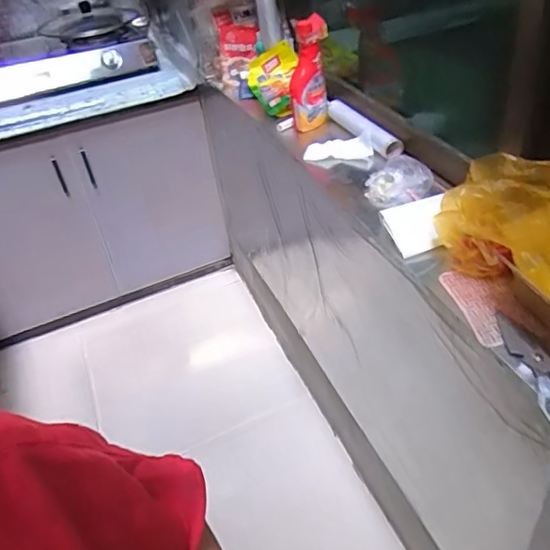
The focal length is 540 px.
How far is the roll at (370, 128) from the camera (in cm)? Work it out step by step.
Endpoints: (328, 102), (401, 153)
Actual size ~ 19.3 cm
Size in pixels = sqrt((401 - 328)**2 + (153 - 102)**2) = 89 px
Distance from the camera = focal length * actual size / size in pixels = 540 * 19.3 / 89 = 117.1 cm
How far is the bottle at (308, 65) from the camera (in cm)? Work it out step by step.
Endpoints: (309, 15), (309, 132)
Actual size ~ 25.9 cm
Size in pixels = 132 - 15 = 117 px
Distance from the camera = focal length * actual size / size in pixels = 540 * 25.9 / 117 = 119.5 cm
